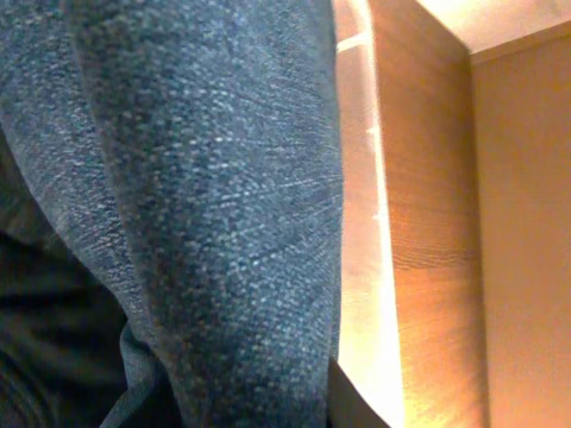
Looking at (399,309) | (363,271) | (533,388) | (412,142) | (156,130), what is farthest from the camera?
(533,388)

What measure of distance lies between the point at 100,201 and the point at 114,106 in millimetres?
22

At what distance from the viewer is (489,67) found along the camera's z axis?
77.5 cm

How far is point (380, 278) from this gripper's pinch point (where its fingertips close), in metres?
0.146

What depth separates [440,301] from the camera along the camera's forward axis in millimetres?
595

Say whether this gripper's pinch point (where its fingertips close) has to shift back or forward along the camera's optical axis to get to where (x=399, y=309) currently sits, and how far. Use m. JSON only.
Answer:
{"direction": "forward", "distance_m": 0.411}

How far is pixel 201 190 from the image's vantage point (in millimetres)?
63

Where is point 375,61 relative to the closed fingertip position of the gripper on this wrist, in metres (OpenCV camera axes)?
(0.125, -0.235, 0.422)

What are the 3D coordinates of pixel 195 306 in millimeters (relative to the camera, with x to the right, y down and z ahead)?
(-15, 15, 62)

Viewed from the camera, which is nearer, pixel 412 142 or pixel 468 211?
pixel 412 142

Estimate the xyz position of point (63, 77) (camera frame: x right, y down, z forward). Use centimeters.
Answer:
(-4.3, -2.6, 7.1)

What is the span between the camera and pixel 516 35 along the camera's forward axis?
0.735 metres

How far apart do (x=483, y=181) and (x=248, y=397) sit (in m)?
0.803

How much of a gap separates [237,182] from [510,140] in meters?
0.806

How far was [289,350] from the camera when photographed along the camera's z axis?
68 mm

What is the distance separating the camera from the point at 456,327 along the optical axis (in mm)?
629

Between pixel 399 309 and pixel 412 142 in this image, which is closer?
pixel 399 309

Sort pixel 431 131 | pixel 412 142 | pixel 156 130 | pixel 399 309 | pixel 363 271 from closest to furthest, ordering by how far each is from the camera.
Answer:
pixel 156 130 < pixel 363 271 < pixel 399 309 < pixel 412 142 < pixel 431 131

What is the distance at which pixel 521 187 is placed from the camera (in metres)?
0.723

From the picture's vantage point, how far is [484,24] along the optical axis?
0.698 meters

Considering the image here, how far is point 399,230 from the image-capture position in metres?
0.523

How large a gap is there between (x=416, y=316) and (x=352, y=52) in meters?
0.409

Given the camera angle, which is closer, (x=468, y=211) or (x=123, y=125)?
(x=123, y=125)

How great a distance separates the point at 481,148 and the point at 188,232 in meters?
0.820

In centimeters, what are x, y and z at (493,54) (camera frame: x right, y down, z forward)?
(39.9, -30.9, 77.1)

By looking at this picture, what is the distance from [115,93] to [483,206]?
31.72 inches

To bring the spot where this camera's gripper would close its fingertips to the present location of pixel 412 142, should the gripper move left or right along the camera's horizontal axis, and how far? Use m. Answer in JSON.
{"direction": "right", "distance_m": 0.189}
